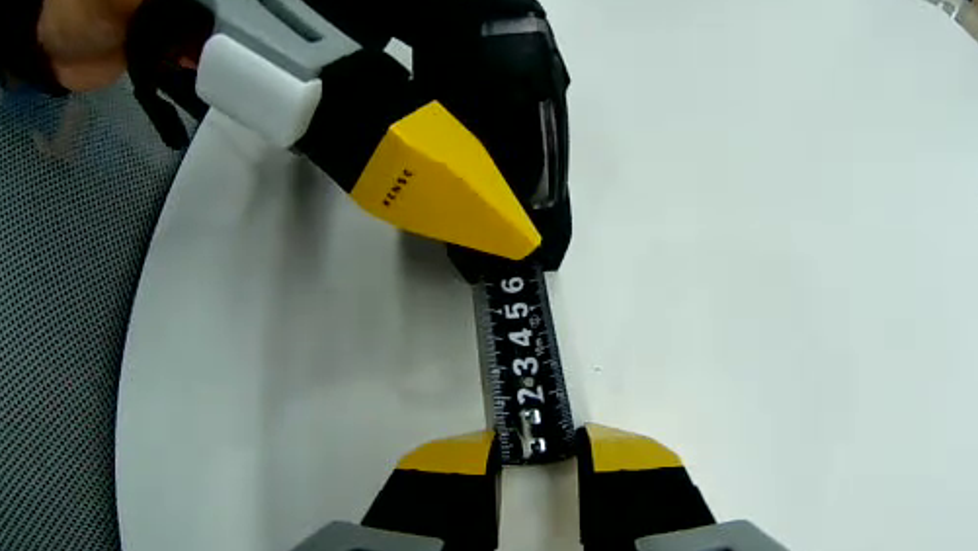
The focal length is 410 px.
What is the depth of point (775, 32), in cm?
25.8
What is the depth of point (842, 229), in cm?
16.1
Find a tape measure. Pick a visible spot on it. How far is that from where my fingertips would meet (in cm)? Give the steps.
Where the fingertips would meet: pixel (535, 424), depth ~ 12.5 cm
Tape measure: pixel (520, 356), depth ~ 11.9 cm
Ahead = object depth - fingertip depth = 11.9 - 12.5 = -0.6 cm
Right of the fingertips ~ -0.5 cm
Down from the fingertips ~ -2.6 cm
Total distance = sqrt(ahead**2 + right**2 + down**2) = sqrt((-0.6)**2 + (-0.5)**2 + (-2.6)**2) = 2.7 cm
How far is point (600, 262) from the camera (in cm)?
15.8
